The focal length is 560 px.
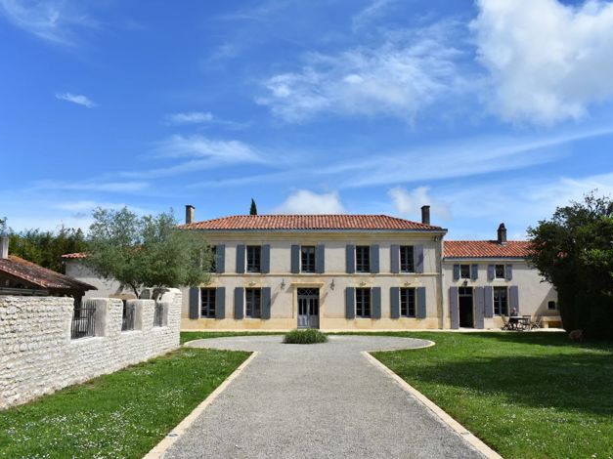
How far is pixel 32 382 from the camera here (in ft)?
25.9

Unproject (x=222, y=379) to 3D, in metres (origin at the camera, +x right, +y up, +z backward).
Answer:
(-1.51, -2.70, -10.01)

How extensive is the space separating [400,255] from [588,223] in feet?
29.7

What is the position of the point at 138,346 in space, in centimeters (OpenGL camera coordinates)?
(-388, -270, -1288)

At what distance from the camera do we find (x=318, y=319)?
26729 millimetres

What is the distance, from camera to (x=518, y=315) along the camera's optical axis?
27.9 meters

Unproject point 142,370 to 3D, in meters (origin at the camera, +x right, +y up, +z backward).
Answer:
(-3.33, -2.87, -11.32)

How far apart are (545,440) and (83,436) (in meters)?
4.56

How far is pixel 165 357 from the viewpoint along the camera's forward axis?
556 inches

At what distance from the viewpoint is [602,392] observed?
8.44 metres

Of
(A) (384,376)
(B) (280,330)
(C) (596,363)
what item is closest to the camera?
(A) (384,376)

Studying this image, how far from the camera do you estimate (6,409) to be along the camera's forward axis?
7.09 meters

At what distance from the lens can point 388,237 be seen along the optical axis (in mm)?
27327

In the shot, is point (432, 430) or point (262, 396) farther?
point (262, 396)

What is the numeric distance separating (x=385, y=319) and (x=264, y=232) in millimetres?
7196

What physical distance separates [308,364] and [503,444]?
23.8 ft

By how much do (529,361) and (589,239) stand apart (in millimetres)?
9533

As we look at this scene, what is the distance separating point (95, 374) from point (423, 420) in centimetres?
642

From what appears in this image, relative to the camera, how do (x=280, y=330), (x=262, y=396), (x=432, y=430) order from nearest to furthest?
(x=432, y=430)
(x=262, y=396)
(x=280, y=330)

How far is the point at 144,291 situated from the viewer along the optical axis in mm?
16529

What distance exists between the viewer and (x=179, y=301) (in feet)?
56.7

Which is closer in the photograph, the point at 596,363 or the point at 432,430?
the point at 432,430
